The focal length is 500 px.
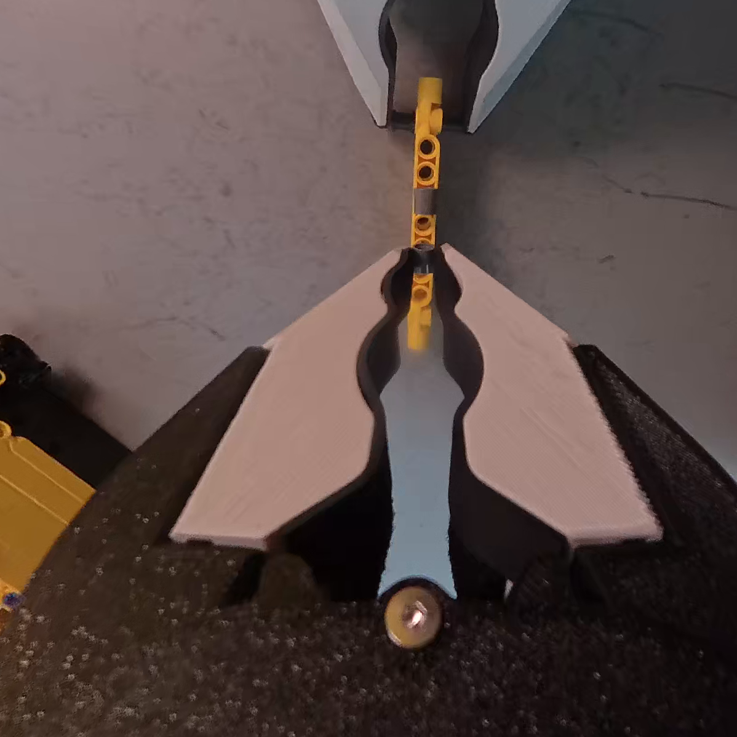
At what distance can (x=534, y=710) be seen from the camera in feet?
0.161

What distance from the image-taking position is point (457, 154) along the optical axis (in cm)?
16.6

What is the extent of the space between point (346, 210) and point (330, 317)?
0.287 ft

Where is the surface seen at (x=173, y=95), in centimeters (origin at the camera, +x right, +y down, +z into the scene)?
(-6.5, -9.5, 16.6)

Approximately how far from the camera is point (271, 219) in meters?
0.182

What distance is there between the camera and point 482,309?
104mm

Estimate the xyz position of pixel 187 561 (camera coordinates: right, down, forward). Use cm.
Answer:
(-2.1, 2.2, 6.8)

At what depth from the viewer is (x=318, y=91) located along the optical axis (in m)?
0.161

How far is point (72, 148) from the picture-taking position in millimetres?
177

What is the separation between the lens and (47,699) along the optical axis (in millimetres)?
59

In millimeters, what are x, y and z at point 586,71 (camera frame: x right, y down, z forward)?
(76, -104, 150)

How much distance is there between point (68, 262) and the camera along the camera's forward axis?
19.5cm

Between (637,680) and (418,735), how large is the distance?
0.070 ft

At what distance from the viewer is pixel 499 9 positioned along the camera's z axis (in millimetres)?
110
